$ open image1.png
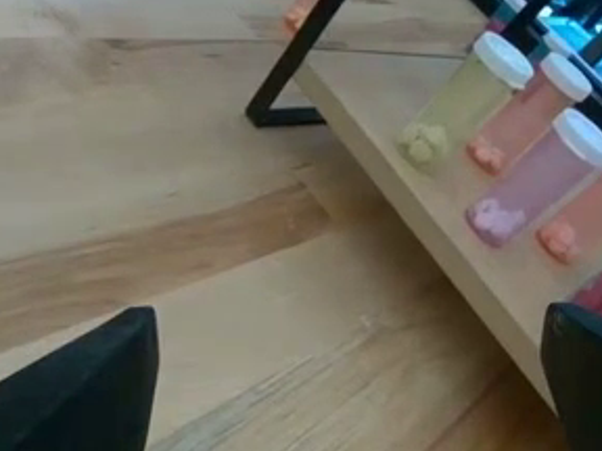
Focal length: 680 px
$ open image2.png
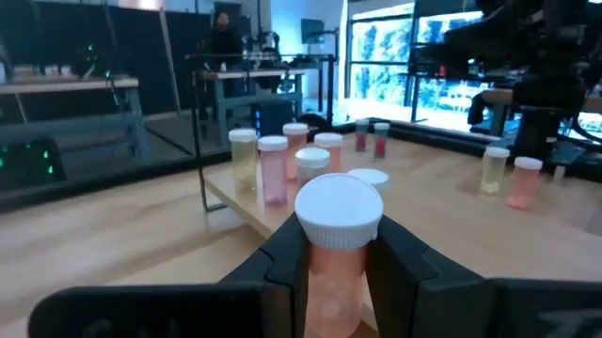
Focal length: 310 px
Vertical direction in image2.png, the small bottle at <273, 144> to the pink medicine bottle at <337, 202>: down.
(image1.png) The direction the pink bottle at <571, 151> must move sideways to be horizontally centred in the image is left.
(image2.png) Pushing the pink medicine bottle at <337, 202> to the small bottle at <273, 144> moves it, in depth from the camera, farther
